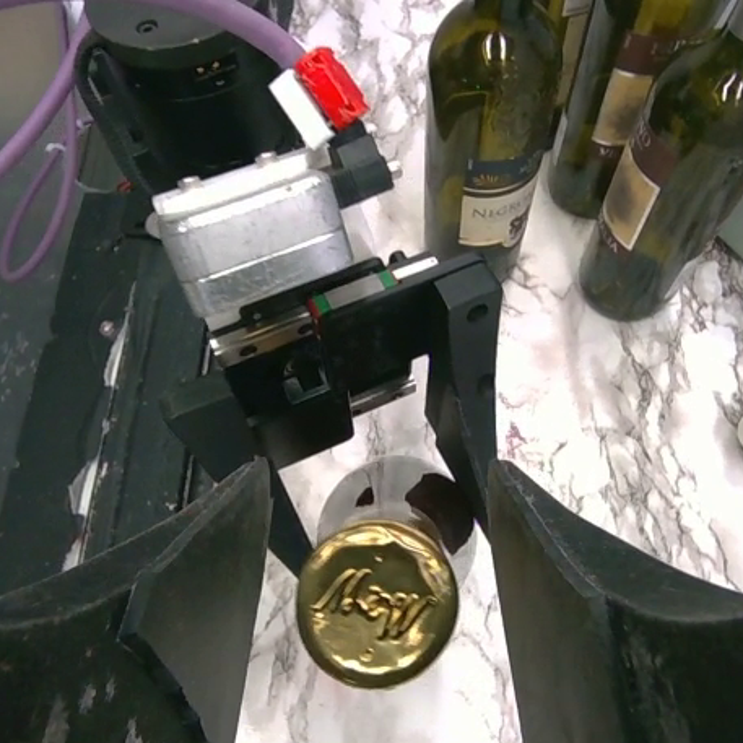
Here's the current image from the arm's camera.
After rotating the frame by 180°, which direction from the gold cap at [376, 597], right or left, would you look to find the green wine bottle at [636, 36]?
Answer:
left
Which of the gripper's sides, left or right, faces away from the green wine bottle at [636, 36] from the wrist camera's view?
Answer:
left
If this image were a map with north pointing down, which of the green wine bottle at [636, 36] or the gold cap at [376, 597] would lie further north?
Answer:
the gold cap
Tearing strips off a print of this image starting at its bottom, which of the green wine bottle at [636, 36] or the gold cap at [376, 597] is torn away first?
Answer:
the gold cap
